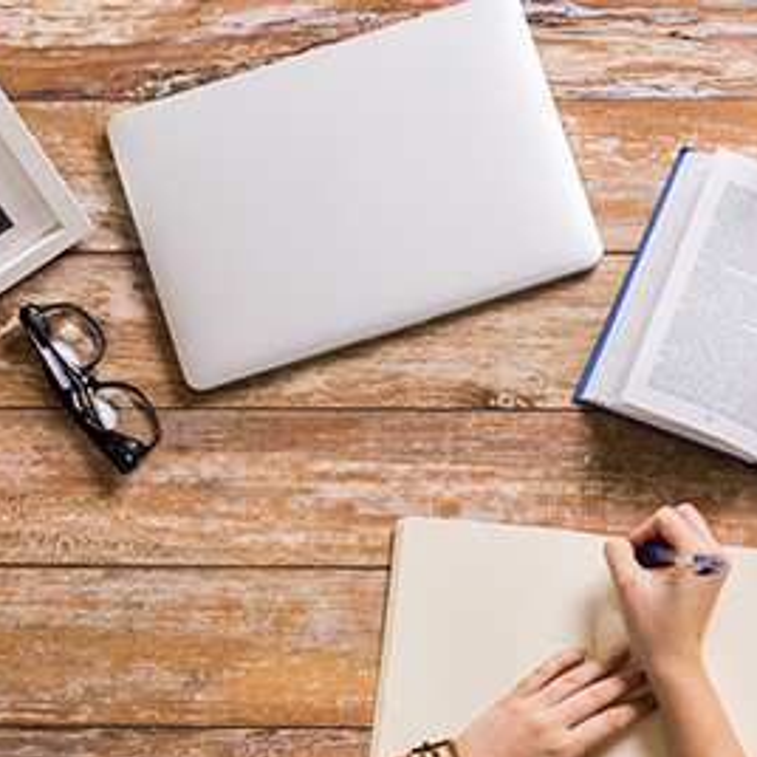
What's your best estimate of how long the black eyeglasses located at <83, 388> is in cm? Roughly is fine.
13
